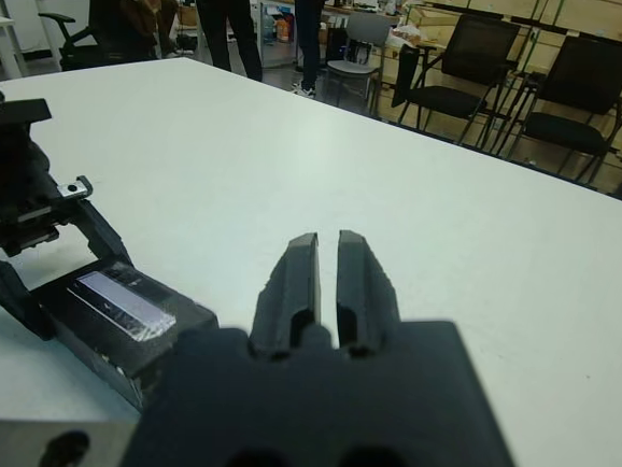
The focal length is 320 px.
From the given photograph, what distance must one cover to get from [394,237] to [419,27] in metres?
2.924

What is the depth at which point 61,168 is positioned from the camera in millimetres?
380

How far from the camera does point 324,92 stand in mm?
3003

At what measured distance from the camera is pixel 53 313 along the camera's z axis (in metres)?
0.190

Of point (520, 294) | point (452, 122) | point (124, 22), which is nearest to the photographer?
point (520, 294)

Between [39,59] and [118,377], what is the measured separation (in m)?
4.727

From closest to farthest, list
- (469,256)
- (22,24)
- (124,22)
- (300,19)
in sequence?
(469,256) < (124,22) < (300,19) < (22,24)

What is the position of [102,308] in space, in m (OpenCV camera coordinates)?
(-0.123, 0.044, 0.192)

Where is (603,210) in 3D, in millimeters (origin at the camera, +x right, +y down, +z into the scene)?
(394, -32, 411)

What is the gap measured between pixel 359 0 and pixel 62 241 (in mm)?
3970

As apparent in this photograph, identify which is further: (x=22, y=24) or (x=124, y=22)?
(x=22, y=24)

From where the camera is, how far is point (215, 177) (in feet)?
1.295

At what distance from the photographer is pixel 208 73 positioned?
2.466 ft

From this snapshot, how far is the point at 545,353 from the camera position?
0.227 metres

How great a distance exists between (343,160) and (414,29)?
2659 mm

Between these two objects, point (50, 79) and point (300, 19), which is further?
point (300, 19)

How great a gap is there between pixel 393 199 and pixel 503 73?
2.159 metres

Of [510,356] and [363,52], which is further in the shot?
[363,52]

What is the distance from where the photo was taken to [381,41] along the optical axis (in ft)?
8.068

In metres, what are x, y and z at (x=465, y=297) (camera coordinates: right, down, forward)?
(0.133, 0.055, 0.266)

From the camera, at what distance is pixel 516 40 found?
2.050 meters

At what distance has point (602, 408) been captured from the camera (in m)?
0.195

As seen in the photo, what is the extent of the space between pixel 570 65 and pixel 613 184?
80.2 centimetres
